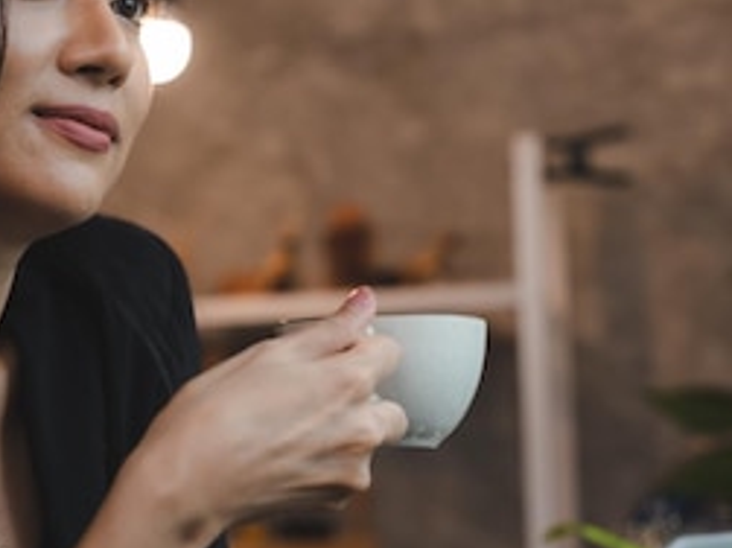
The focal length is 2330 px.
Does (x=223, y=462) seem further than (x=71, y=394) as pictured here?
No

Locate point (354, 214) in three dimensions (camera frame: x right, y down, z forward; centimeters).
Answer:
(-2, -10, 401)

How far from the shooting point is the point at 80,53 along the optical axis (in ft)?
4.03

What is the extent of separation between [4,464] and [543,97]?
2.89 meters

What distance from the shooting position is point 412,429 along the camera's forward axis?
1128 millimetres

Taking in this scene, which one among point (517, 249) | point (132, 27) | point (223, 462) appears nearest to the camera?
point (223, 462)

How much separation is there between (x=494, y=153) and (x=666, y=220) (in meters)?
0.33

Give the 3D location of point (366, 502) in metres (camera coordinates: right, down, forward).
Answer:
(0.00, 0.41, 4.12)

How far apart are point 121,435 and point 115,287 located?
109 mm

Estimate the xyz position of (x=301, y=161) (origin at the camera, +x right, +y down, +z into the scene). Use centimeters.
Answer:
(-12, -20, 425)

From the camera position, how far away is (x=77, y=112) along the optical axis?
1231 mm

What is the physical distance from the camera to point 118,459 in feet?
4.61

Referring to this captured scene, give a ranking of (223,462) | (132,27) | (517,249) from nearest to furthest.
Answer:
(223,462), (132,27), (517,249)

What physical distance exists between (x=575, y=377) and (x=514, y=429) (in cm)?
15

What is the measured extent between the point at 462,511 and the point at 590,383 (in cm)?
33

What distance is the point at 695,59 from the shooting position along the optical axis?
13.6 feet

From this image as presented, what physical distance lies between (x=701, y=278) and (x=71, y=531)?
295 centimetres

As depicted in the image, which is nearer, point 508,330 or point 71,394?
point 71,394

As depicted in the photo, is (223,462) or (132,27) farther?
(132,27)

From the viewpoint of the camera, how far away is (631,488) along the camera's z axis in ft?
13.7

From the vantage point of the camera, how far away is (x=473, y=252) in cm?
419

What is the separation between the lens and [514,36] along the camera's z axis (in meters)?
4.19

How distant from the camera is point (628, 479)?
4160 millimetres
